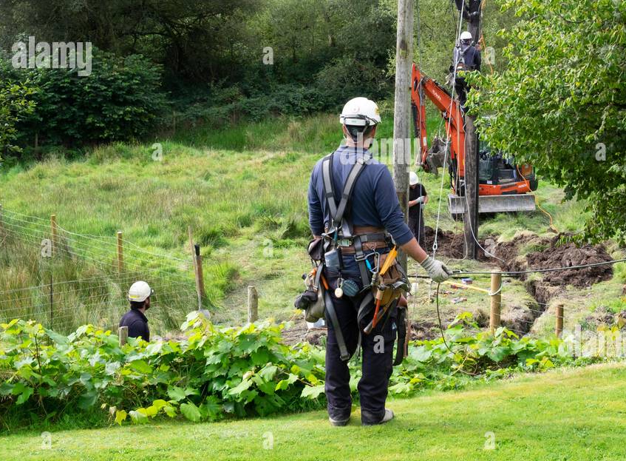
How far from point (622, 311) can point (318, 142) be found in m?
28.5

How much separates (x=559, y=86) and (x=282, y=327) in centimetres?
742

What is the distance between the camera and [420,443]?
246 inches

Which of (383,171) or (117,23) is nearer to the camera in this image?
(383,171)

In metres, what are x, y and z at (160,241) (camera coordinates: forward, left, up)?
(22.02, 3.62, -0.26)

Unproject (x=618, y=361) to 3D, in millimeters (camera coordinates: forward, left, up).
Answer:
(9103, -3116, -1337)

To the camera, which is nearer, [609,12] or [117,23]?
[609,12]

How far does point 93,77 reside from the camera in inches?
1712

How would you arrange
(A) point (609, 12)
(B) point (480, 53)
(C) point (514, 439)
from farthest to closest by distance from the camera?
(B) point (480, 53)
(A) point (609, 12)
(C) point (514, 439)

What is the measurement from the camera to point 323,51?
54.6 m

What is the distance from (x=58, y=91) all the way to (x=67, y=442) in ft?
126

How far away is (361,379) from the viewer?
6811mm

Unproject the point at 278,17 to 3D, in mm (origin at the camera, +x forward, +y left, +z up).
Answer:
(53539, 2066, 12635)

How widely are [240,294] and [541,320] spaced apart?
6.18 m

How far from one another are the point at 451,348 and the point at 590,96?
575 centimetres

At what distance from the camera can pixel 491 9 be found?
39.2 metres

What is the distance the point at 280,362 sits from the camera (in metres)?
7.92

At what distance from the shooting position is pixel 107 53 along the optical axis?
148 ft

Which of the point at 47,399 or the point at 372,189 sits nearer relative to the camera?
the point at 372,189

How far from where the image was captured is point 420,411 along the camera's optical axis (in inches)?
295

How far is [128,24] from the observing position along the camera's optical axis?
49.4 m

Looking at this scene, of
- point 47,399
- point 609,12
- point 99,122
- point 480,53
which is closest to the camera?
point 47,399

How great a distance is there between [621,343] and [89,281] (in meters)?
10.4
